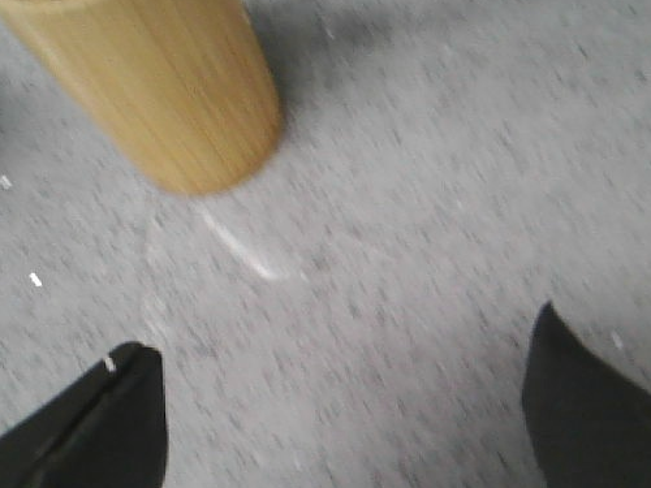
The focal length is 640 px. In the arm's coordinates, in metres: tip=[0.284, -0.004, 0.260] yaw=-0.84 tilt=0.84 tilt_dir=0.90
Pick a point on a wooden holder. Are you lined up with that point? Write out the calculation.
Wooden holder: at (142, 30)
Spot straight below the gripper: (418, 463)
Offset right in the picture ≈ -0.067 m
Offset up in the picture ≈ 0.120 m
Picture right, in the arm's axes = (cos(yaw), sin(yaw)) = (cos(-0.84), sin(-0.84)) = (0.667, -0.745)
Picture up, in the arm's axes = (-sin(yaw), cos(yaw)) = (0.745, 0.667)
Move = offset right × picture right + offset up × picture up = -0.067 × (0.667, -0.745) + 0.120 × (0.745, 0.667) = (0.045, 0.130) m
New position = tip + move = (0.284, -0.004) + (0.045, 0.130) = (0.329, 0.126) m
Length of the move = √(0.045² + 0.130²) = 0.138 m
Lined up (within 0.02 m)? 0.138 ≥ 0.02, so no
